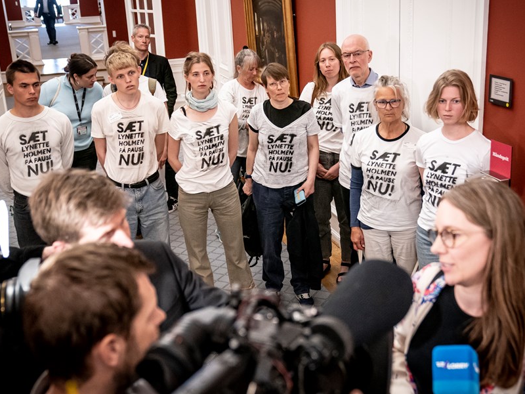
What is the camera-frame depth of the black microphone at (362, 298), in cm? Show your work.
Edges: (346, 326), (403, 269)
Actual size across the view ≈ 17.3 cm
Size in pixels = sqrt((403 - 346)^2 + (326 - 269)^2) = 81 px
Focal length ≈ 600 px
Depth = focal length * actual size / size in pixels = 600 * 17.3 / 81 = 128.1 cm
